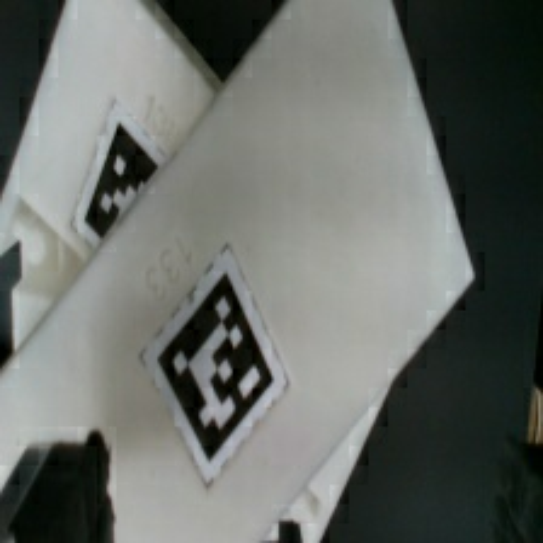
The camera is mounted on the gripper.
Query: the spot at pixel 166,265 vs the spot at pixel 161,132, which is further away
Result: The spot at pixel 161,132
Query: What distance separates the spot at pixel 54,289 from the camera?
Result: Roughly 0.118m
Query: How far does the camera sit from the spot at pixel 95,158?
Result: Roughly 0.112m
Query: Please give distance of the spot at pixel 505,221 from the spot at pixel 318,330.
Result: Roughly 0.149m
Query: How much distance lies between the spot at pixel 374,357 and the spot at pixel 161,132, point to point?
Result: Roughly 0.071m
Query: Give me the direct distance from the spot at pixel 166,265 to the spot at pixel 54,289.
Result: Roughly 0.053m
